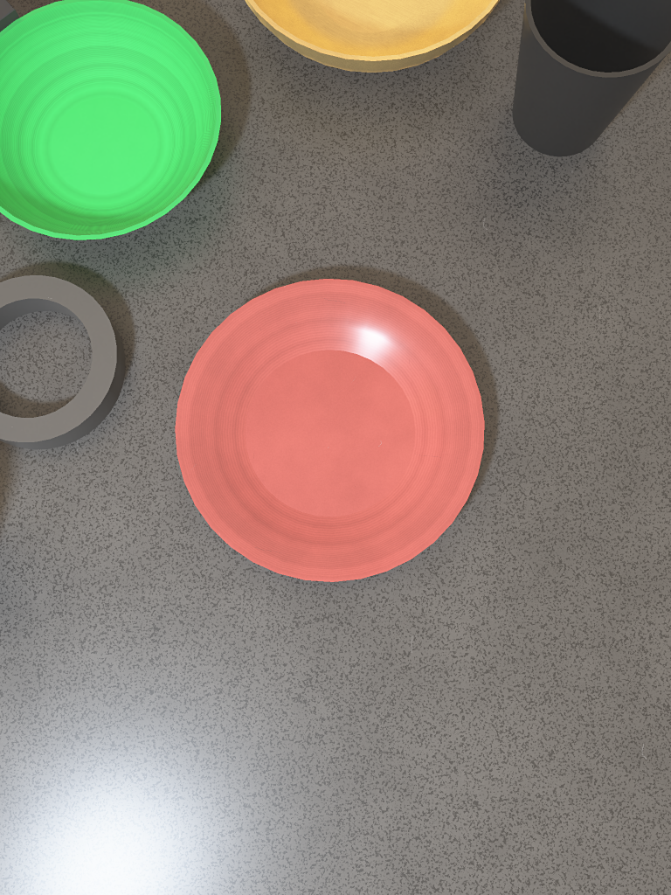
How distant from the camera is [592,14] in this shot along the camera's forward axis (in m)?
0.582

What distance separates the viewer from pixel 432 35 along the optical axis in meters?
0.631

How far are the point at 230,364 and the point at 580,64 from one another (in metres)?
0.305

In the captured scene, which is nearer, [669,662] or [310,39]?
[669,662]

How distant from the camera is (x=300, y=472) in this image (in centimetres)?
58.6

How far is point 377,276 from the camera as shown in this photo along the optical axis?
613mm

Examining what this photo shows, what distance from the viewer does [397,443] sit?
589 mm

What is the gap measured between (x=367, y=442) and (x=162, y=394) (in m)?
0.134

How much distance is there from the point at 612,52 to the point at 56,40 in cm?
35.9

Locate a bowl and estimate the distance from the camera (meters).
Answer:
(101,118), 0.630 meters

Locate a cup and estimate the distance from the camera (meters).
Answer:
(591, 40), 0.601 meters

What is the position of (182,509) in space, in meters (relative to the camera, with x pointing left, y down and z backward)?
(0.095, 0.038, -0.586)

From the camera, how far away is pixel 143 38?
24.26 inches

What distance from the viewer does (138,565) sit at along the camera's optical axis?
58.0cm

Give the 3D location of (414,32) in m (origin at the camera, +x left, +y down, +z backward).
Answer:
(-0.053, -0.280, -0.638)

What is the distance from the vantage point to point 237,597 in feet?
1.889

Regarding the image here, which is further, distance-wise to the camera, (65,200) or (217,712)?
(65,200)

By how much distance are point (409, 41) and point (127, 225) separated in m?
0.229
